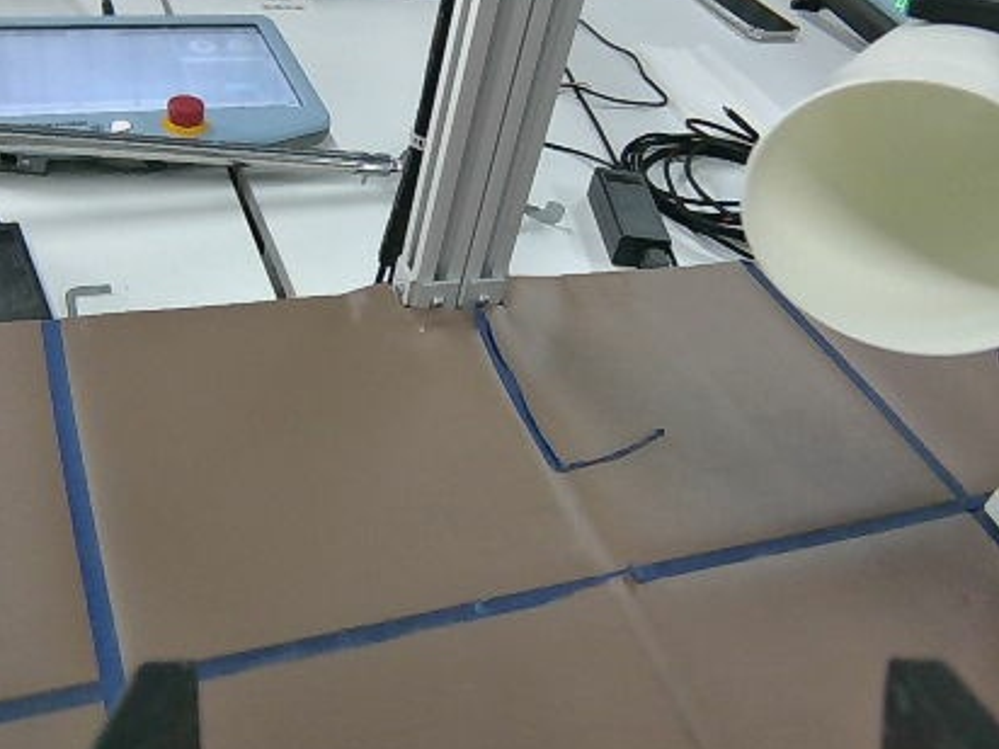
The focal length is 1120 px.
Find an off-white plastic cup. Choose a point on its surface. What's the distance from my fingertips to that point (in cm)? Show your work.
Where the fingertips would meet: pixel (551, 681), depth: about 16.0 cm
Off-white plastic cup: pixel (920, 207), depth: about 33.7 cm
Ahead = object depth - fingertip depth = 33.7 - 16.0 = 17.7 cm
Right of the fingertips: about 12.4 cm
Down from the fingertips: about -7.9 cm
Straight-line distance = sqrt(ahead^2 + right^2 + down^2) = sqrt(17.7^2 + 12.4^2 + (-7.9)^2) = 23.0 cm
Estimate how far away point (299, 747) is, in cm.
45.8
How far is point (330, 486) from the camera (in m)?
0.571
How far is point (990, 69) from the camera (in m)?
0.314
